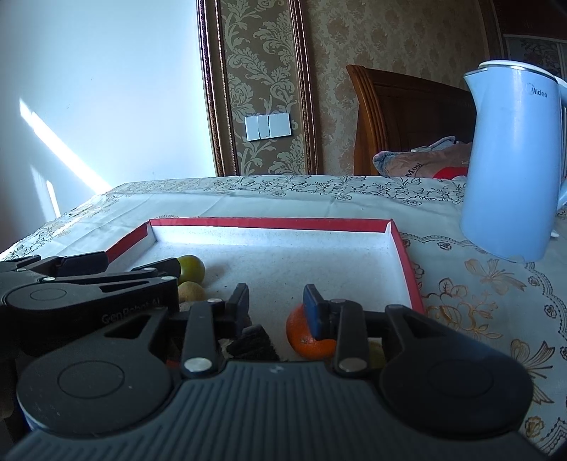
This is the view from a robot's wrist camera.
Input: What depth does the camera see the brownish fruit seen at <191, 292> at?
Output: 21.0 centimetres
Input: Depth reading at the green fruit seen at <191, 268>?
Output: 23.9 centimetres
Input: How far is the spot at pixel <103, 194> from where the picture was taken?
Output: 68.3 centimetres
